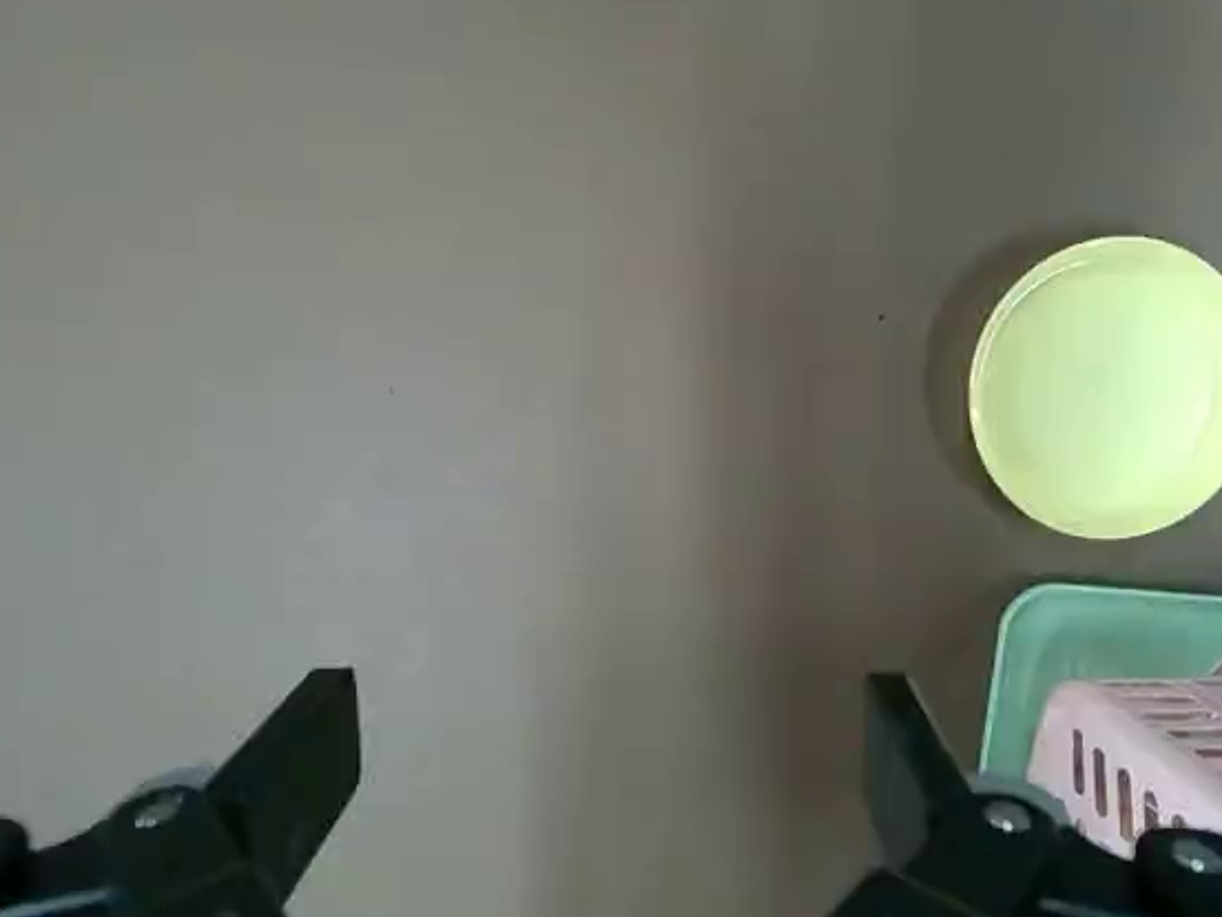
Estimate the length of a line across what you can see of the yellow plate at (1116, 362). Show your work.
Physical size ≈ 18.4 cm
Edge pixels: (1116, 238), (1116, 537)
Size in pixels = 537 − 238 = 299 px
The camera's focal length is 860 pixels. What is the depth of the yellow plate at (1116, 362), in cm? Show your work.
Distance = focal length × physical size / size in pixels = 860 × 18.4 / 299 = 52.9 cm
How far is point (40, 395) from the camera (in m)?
0.51
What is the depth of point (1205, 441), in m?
0.54
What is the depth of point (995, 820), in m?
0.10
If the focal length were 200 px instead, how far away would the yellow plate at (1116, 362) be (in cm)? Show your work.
Distance = focal length × physical size / size in pixels = 200 × 18.4 / 299 = 12.3 cm
